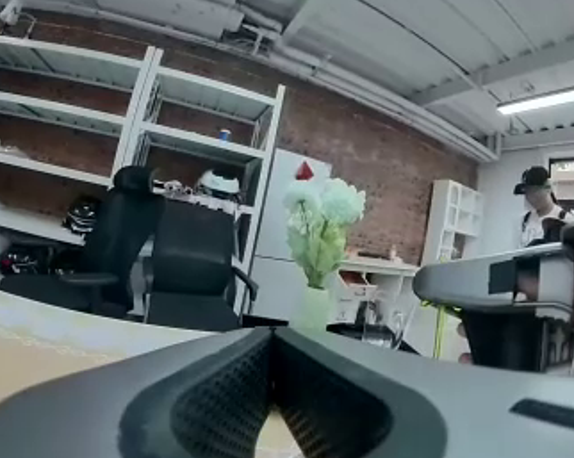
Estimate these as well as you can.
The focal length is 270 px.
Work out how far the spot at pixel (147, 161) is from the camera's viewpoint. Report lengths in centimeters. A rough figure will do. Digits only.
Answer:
212
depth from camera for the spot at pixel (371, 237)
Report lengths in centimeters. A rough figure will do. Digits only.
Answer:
320
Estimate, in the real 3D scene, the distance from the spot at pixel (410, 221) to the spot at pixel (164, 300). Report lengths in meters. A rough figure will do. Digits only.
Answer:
3.10
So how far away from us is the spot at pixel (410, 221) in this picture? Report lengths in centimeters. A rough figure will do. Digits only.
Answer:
341
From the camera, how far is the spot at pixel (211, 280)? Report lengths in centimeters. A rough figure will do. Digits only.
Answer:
154
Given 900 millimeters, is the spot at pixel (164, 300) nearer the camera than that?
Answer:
No.
